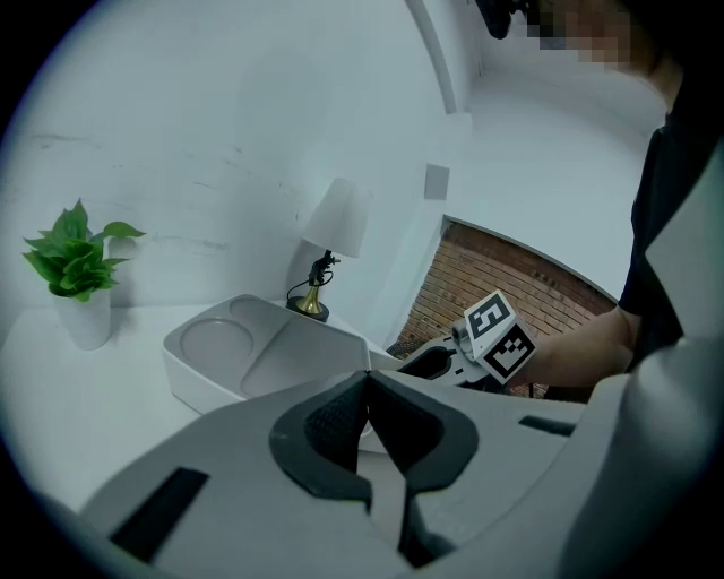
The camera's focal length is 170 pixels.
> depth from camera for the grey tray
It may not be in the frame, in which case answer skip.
18.6 centimetres
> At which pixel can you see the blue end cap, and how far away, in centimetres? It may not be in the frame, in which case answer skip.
skip
